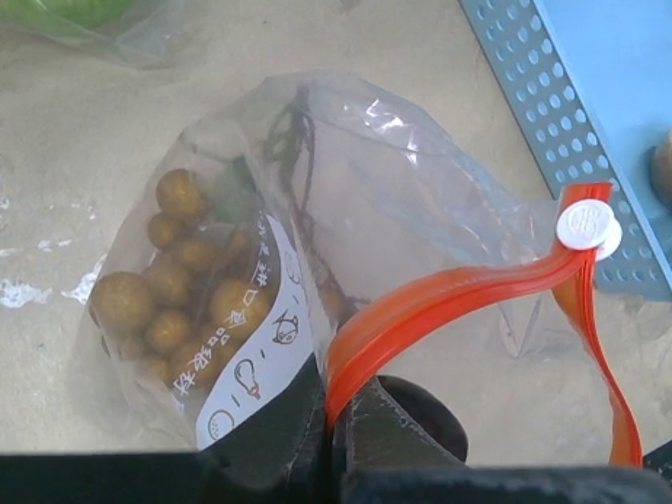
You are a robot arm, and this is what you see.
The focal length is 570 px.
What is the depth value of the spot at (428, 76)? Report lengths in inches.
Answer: It's roughly 14.8 in from the lens.
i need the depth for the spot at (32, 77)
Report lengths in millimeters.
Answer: Close to 330 mm.
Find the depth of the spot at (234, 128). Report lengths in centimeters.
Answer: 34.6 cm.
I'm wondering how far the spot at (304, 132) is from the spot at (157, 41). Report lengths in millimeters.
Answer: Around 102 mm, point to point.
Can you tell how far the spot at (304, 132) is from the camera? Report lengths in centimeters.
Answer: Somewhere near 35.8 cm.
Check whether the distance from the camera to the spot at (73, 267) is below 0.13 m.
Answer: No
